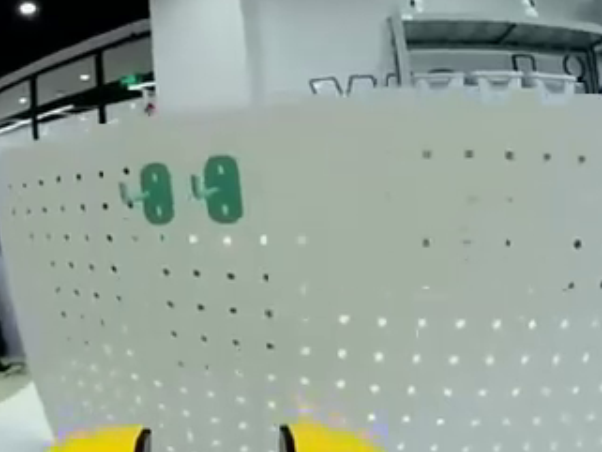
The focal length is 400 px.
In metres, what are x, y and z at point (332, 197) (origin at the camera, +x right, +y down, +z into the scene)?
(0.019, -0.017, 0.238)

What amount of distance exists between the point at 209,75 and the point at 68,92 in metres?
2.17

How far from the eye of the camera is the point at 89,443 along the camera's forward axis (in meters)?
0.08

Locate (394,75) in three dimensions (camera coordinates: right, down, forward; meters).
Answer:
(0.659, -0.986, 2.473)

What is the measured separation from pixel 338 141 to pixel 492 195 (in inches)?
3.83

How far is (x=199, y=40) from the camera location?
243.5 cm

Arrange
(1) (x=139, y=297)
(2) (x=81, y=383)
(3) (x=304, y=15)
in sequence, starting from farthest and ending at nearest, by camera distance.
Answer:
(3) (x=304, y=15), (2) (x=81, y=383), (1) (x=139, y=297)

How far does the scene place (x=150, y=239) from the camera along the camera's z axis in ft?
0.90

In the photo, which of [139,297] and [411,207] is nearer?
[411,207]

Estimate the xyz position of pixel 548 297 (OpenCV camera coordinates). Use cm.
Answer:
(16.1, 4.2, 21.5)

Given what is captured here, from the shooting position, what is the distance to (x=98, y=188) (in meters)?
0.28

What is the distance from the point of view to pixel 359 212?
0.24 m

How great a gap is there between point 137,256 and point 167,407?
140 mm

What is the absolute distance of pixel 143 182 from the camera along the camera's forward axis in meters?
0.27

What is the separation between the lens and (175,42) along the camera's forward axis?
2.47m

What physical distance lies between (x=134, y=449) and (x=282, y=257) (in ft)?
0.59

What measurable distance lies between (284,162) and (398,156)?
0.227ft

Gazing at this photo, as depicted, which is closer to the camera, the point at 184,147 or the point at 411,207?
the point at 411,207

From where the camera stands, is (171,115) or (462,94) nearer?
(462,94)

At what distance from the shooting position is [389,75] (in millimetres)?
2484

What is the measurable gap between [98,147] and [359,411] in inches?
10.93

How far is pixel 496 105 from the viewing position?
204 millimetres

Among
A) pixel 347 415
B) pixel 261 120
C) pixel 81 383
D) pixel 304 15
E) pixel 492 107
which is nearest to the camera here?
pixel 492 107
